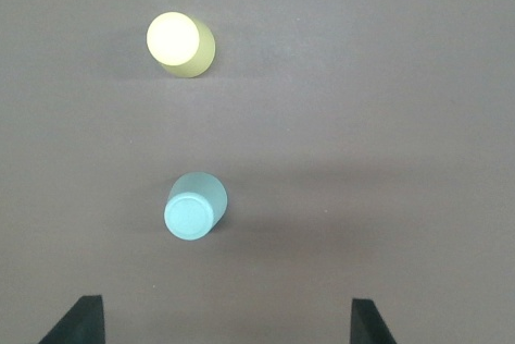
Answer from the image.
Question: how far in front of the tool tip is the light blue cup at 197,201, along the approach
(in inches) Just the number.
Answer: 12.1

